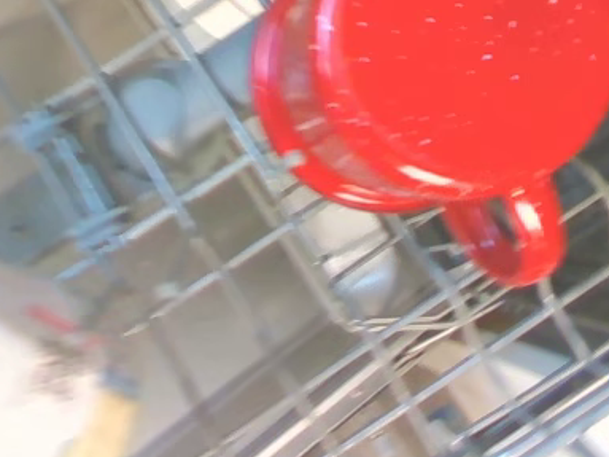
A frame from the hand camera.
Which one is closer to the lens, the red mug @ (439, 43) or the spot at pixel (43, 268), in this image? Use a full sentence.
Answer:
Of the red mug @ (439, 43) and the spot at pixel (43, 268), the camera is closer to the red mug @ (439, 43).
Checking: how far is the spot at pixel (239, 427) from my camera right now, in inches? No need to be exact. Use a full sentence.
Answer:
In camera coordinates, the spot at pixel (239, 427) has a depth of 26 inches.
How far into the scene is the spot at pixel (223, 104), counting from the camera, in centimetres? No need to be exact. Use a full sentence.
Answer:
From where the picture was taken, the spot at pixel (223, 104) is about 33 centimetres away.
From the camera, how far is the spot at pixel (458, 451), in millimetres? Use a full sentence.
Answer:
The camera sees the spot at pixel (458, 451) at a depth of 391 millimetres.
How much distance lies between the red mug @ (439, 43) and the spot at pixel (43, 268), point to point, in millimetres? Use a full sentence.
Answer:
The red mug @ (439, 43) and the spot at pixel (43, 268) are 201 millimetres apart.
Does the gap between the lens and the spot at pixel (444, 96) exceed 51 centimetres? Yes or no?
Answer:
no
